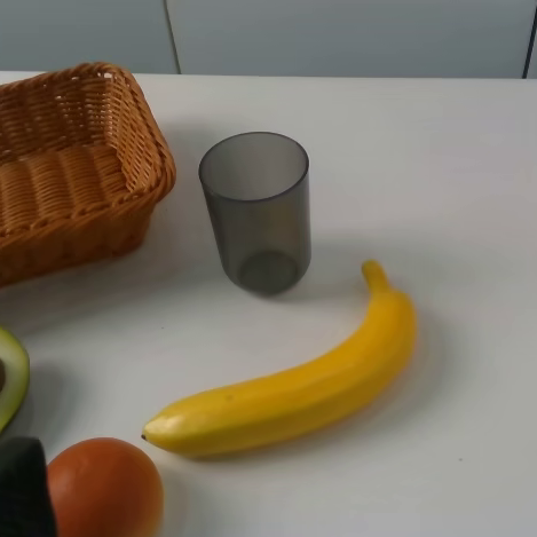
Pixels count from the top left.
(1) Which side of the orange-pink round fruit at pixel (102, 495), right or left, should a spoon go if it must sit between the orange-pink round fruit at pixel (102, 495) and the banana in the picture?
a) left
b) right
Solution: b)
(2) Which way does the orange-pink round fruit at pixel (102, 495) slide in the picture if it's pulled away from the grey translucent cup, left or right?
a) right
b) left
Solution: b)
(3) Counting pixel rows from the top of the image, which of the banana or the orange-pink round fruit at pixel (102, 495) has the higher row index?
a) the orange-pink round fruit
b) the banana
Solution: a)
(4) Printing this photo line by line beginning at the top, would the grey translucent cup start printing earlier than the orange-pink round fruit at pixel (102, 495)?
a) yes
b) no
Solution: a)
